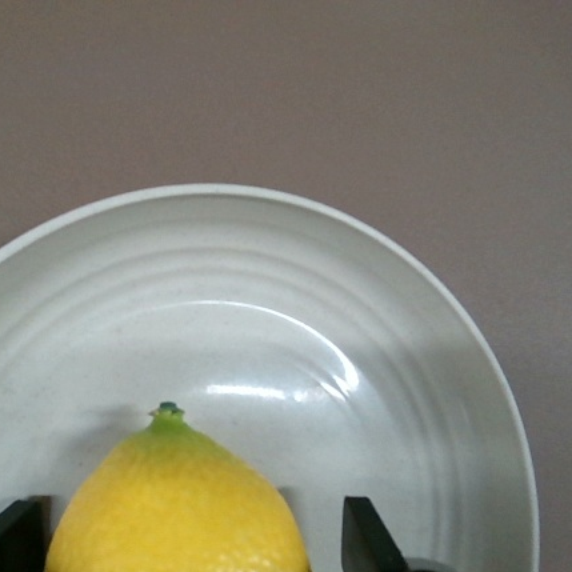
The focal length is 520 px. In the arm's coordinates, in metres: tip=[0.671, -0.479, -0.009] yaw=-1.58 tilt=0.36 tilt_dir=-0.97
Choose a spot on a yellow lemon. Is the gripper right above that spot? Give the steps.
Yellow lemon: pixel (182, 535)
Where the gripper would land: (191, 521)
Offset right in the image ≈ -0.016 m
Offset up in the image ≈ 0.013 m (measured parallel to the ground, though from here the point appears below the landing spot)
Image right, in the arm's axes = (cos(yaw), sin(yaw)) = (cos(-1.58), sin(-1.58)) = (-0.009, -1.000)
Image up, in the arm's axes = (-sin(yaw), cos(yaw)) = (1.000, -0.009)
Move = offset right × image right + offset up × image up = -0.016 × (-0.009, -1.000) + 0.013 × (1.000, -0.009) = (0.013, 0.016) m
Target = tip + move = (0.671, -0.479) + (0.013, 0.016) = (0.684, -0.463) m
Distance to move = √(0.013² + 0.016²) = 0.021 m
Lined up (within 0.02 m)? 0.021 ≥ 0.02, so no
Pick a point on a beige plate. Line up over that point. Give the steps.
Beige plate: pixel (234, 307)
Where the gripper would land: (191, 521)
Offset right in the image ≈ 0.009 m
Offset up in the image ≈ 0.066 m
Image right, in the arm's axes = (cos(yaw), sin(yaw)) = (cos(-1.58), sin(-1.58)) = (-0.009, -1.000)
Image up, in the arm's axes = (-sin(yaw), cos(yaw)) = (1.000, -0.009)
Move = offset right × image right + offset up × image up = 0.009 × (-0.009, -1.000) + 0.066 × (1.000, -0.009) = (0.066, -0.010) m
Target = tip + move = (0.671, -0.479) + (0.066, -0.010) = (0.737, -0.489) m
Distance to move = √(0.066² + (-0.010)²) = 0.067 m
Lined up before moving (within 0.02 m)? 0.067 ≥ 0.02, so no
